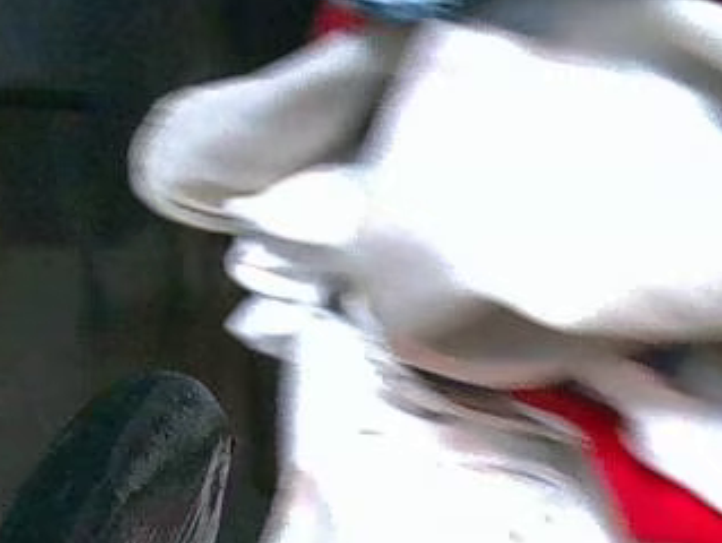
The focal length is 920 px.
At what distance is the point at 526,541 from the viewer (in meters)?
0.183

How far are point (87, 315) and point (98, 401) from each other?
0.822m

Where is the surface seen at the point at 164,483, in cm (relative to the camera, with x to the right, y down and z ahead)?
(-1.8, 1.9, 8.3)

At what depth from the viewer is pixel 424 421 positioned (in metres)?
0.216

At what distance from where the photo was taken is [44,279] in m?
0.871

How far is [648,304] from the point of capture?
0.460 ft

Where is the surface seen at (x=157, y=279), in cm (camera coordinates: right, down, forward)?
(-18.7, 0.9, 86.8)

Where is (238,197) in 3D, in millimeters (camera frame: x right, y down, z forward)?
(-40, -24, 315)

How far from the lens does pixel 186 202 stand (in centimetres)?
32.0

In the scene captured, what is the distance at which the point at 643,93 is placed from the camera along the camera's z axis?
16.7 cm

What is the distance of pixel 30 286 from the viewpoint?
0.872 m

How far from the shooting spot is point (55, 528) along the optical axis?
69 millimetres

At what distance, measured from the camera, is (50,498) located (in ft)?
0.236

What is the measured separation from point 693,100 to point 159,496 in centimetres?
12.1
